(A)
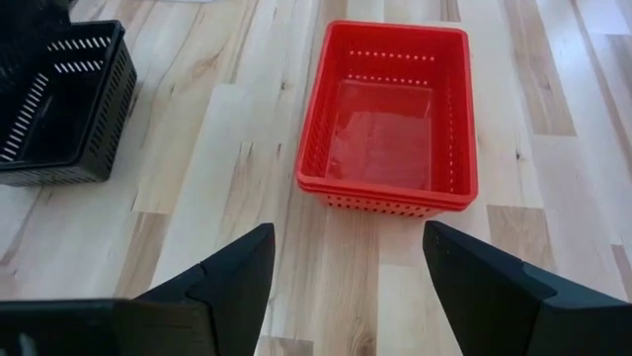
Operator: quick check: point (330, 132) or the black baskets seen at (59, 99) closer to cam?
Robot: Point (330, 132)
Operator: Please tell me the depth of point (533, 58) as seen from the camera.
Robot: Roughly 338 mm
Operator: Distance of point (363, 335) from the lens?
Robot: Roughly 228 mm
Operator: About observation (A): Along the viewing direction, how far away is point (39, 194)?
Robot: Roughly 290 mm
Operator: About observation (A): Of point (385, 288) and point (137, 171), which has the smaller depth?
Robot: Point (385, 288)
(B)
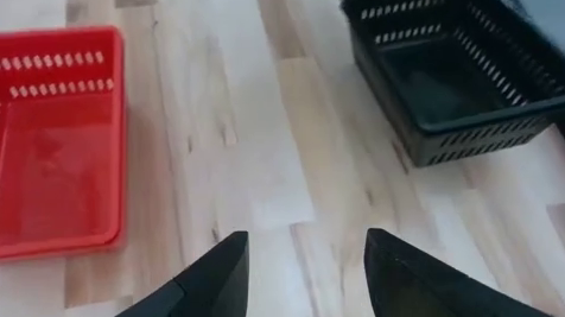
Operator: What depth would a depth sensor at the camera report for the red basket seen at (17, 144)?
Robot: Roughly 279 mm
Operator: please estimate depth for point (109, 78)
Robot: Roughly 293 mm
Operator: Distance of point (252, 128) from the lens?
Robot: Roughly 310 mm
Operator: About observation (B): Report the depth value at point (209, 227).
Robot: Roughly 269 mm
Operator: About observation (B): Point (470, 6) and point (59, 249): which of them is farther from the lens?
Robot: Point (470, 6)
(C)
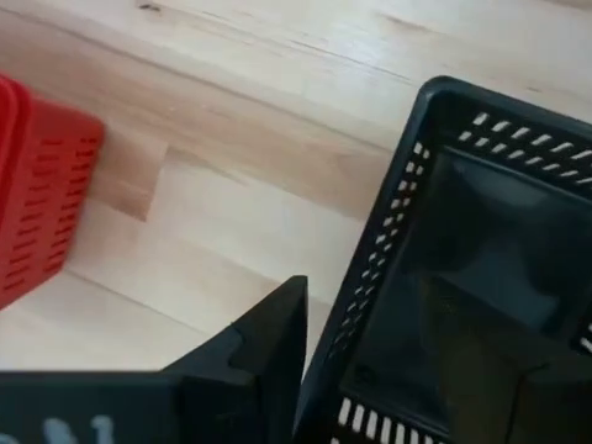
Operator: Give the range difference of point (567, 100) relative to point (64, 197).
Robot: Roughly -49 mm
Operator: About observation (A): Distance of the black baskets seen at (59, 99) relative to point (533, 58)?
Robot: Roughly 500 mm
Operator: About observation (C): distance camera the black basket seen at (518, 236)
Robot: Roughly 164 mm
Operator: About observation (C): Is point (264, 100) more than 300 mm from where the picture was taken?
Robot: No
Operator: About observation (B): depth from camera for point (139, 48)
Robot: Roughly 339 mm
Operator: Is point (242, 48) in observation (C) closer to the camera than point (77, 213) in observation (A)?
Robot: Yes
